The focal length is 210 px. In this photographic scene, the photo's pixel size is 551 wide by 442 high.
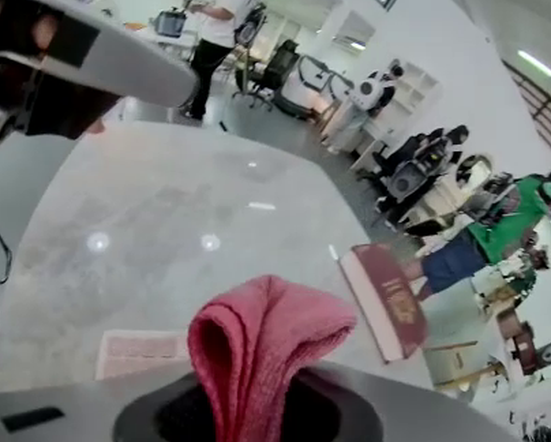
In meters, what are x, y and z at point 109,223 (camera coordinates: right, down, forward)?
(-0.216, -0.004, 0.221)

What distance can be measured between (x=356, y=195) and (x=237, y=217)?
2.397 m

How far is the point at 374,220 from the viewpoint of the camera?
7.519ft

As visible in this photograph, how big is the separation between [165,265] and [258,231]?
15.9 cm

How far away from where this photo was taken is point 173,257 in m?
0.238

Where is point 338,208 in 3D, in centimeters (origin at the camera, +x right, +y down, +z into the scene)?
(16.5, -3.6, 52.9)

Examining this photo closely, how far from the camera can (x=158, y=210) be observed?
0.888 feet

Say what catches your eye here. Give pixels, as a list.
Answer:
- red cloth (243, 360)

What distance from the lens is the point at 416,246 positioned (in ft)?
8.171

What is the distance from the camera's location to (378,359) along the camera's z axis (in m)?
0.286

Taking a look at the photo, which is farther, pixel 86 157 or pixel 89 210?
pixel 86 157

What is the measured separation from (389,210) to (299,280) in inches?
106.30

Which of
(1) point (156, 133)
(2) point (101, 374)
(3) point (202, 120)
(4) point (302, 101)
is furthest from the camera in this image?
(4) point (302, 101)

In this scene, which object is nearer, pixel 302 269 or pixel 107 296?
pixel 107 296

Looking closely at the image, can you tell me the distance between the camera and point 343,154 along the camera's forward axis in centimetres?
327.6

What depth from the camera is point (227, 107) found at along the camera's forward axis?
2482 millimetres

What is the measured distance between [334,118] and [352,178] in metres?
1.024

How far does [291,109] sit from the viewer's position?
10.501 feet
